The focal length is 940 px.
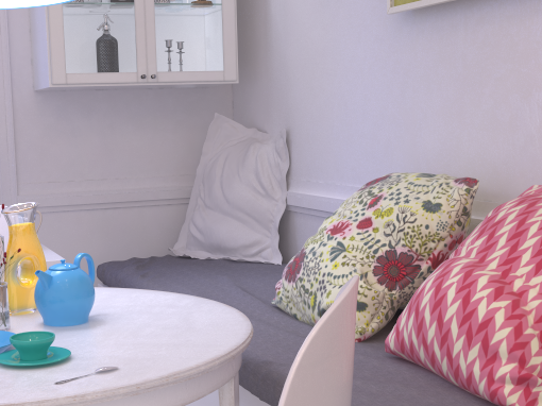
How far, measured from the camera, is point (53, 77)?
377cm

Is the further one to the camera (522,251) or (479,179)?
(479,179)

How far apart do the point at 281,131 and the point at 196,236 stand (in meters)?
0.59

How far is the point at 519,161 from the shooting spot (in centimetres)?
260

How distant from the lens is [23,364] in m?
1.73

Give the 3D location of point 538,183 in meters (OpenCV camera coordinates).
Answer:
(0.70, -0.05, 2.54)

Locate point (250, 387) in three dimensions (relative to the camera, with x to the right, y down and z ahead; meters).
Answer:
(-0.05, 0.46, 2.35)

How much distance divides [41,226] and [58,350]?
2.43 m

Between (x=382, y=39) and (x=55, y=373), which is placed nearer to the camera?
(x=55, y=373)

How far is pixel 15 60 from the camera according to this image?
409cm

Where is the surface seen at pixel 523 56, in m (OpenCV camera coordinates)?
(0.66, -0.38, 2.57)

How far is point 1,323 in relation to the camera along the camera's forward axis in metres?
2.05

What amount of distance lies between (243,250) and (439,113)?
1304mm

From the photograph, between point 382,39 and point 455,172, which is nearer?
point 455,172

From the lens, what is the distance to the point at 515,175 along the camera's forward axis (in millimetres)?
2618

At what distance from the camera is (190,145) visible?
4440mm

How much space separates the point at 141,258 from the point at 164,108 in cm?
73

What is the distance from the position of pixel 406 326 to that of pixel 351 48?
1.46 m

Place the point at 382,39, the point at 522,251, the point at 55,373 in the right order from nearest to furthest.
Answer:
the point at 55,373, the point at 522,251, the point at 382,39

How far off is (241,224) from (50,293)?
78.1 inches

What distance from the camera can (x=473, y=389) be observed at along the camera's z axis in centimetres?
198

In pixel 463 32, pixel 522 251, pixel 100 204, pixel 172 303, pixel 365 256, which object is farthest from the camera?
pixel 100 204

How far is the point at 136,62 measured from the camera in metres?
3.91
